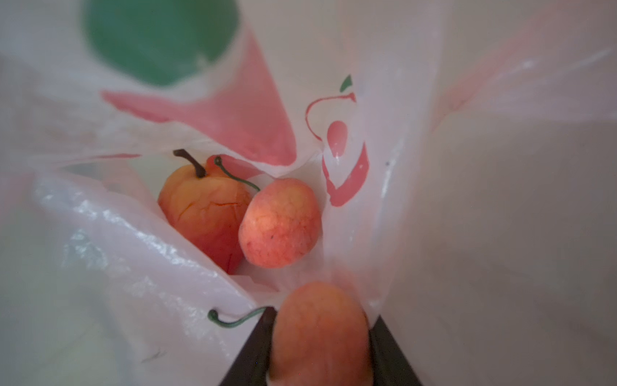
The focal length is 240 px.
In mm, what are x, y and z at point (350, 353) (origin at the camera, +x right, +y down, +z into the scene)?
(13, 47, 79)

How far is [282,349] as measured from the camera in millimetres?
77

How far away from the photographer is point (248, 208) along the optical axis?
0.550 ft

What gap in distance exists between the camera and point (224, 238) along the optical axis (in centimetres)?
17.4

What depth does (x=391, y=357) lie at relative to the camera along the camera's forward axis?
69 mm

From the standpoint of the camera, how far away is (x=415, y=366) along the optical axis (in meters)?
0.14

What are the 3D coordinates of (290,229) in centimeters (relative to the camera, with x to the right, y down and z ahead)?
(-1.1, 2.2, 16.0)

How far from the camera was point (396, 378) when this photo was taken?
0.206 ft

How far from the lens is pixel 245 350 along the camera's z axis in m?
0.07

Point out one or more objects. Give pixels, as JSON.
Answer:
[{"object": "bag", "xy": [492, 195]}, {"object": "orange-pink fruit", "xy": [320, 342]}]

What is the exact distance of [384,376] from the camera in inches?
2.60
